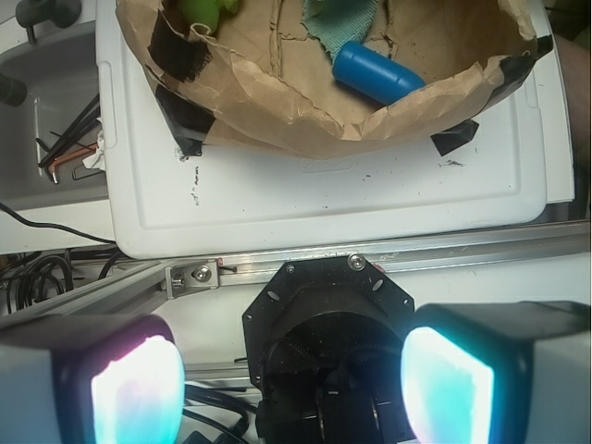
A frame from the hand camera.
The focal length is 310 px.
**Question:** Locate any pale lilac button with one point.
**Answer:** Pale lilac button not visible

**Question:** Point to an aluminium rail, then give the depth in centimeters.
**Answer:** (370, 253), 28.5 centimeters

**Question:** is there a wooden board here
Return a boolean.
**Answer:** False

